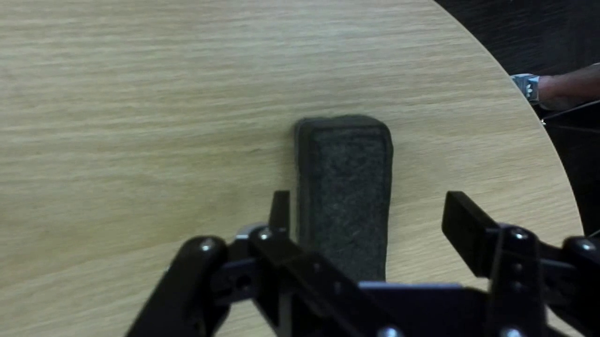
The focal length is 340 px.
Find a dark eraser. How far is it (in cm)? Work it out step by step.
Location: (344, 148)
Opposite edges: (297, 198), (389, 198)
Apparent size = 389 - 297 = 92 px
True size ≈ 5.2 cm
Depth = focal length × true size / apparent size = 340 × 5.2 / 92 = 19.2 cm
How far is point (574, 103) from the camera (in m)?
0.939
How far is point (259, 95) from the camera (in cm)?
18.9
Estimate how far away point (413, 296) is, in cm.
9.2
